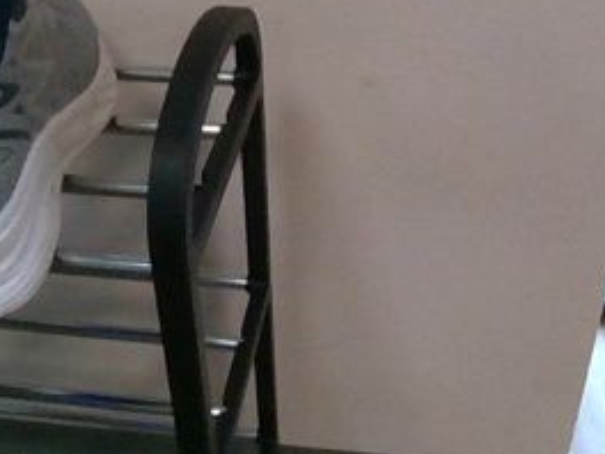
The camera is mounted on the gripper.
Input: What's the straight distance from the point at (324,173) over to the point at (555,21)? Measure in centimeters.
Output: The distance is about 18.3 centimeters.
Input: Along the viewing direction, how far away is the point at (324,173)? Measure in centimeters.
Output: 63.3 centimeters.
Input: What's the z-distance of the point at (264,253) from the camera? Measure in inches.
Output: I'd estimate 24.4 inches.
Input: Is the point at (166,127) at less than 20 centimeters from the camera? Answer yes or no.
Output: no
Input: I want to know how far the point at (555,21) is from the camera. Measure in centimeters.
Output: I'd say 56.1 centimeters.
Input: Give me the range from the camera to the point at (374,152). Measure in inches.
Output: Looks like 24.5 inches.
